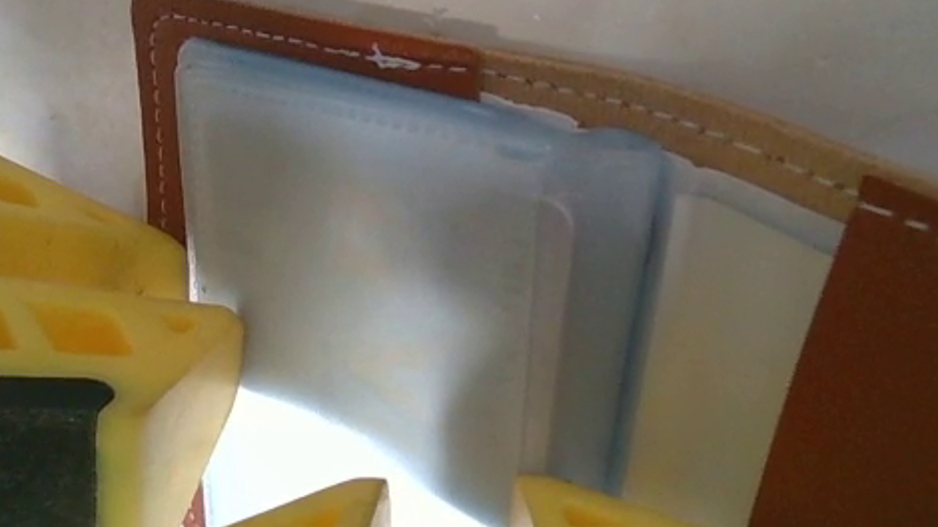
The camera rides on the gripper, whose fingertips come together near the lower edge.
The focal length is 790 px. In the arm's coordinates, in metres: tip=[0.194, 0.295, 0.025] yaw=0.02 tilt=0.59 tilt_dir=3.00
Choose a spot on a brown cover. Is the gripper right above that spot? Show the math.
Brown cover: pixel (925, 478)
Where the gripper would land: (480, 486)
Gap right in the image ≈ 0.045 m
Gap up in the image ≈ 0.022 m
Image right, in the arm's axes = (cos(yaw), sin(yaw)) = (cos(0.02), sin(0.02)) = (1.000, 0.020)
Image up, in the arm's axes = (-sin(yaw), cos(yaw)) = (-0.020, 1.000)
Move = gap right × image right + gap up × image up = 0.045 × (1.000, 0.020) + 0.022 × (-0.020, 1.000) = (0.045, 0.023) m
New position = tip + move = (0.194, 0.295) + (0.045, 0.023) = (0.239, 0.318) m
Length of the move = √(0.045² + 0.023²) = 0.051 m
Lined up (within 0.02 m)? 0.051 ≥ 0.02, so no
